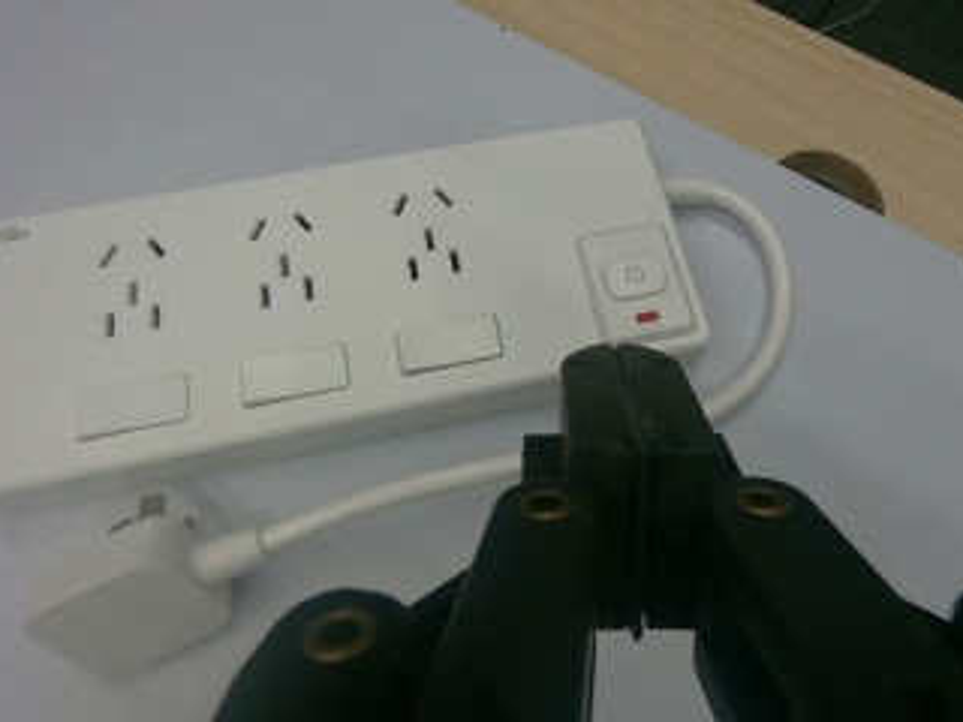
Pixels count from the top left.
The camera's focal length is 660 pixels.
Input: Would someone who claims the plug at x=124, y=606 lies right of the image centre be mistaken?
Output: yes
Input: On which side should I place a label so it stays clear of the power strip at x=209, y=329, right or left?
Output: right
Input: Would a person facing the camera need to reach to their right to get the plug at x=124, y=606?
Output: yes
